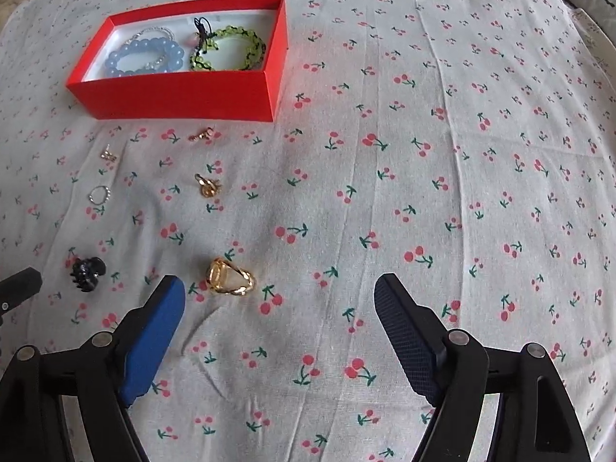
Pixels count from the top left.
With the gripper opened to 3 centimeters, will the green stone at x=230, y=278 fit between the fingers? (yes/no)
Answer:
Yes
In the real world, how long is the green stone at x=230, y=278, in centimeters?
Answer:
My estimate is 2.6 centimeters.
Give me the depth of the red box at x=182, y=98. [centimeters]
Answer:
About 20.3 centimeters from the camera.
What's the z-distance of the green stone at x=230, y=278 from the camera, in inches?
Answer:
Close to 6.4 inches.
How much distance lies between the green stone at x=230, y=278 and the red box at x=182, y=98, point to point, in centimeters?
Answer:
Close to 13.4 centimeters.
